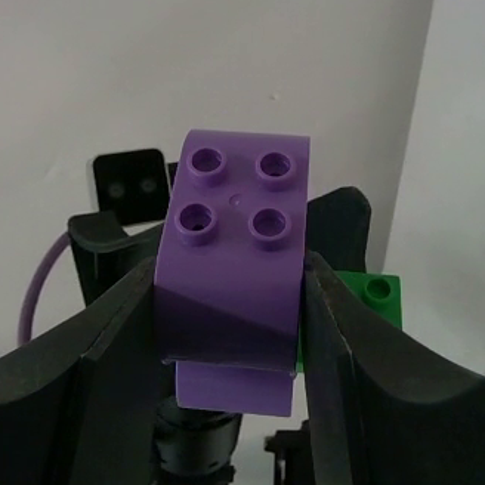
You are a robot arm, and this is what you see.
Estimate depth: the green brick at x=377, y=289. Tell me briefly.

14.7 cm or so.

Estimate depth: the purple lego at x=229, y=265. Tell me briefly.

12.4 cm or so.

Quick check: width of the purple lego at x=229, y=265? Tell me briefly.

Looks like 3.1 cm.

